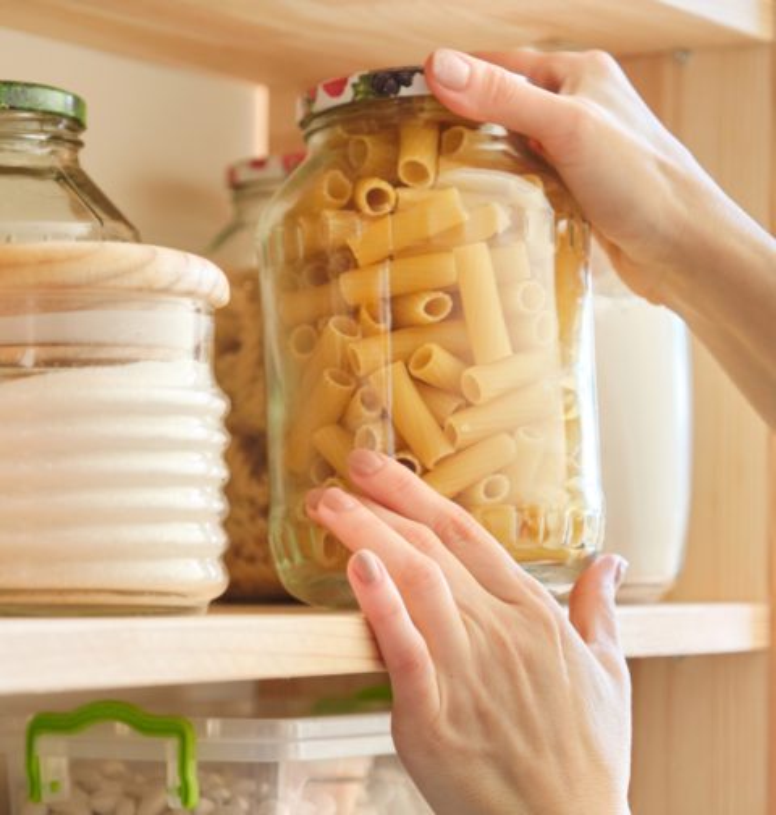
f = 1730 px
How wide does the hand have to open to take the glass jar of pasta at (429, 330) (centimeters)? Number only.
11.3

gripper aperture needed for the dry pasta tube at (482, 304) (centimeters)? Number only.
1.2

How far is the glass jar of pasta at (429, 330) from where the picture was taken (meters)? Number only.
0.587

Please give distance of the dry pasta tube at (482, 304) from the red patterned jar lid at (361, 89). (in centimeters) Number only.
9.1

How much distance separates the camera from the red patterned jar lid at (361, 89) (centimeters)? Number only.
60.8

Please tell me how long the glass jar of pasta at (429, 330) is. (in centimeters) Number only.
19.0

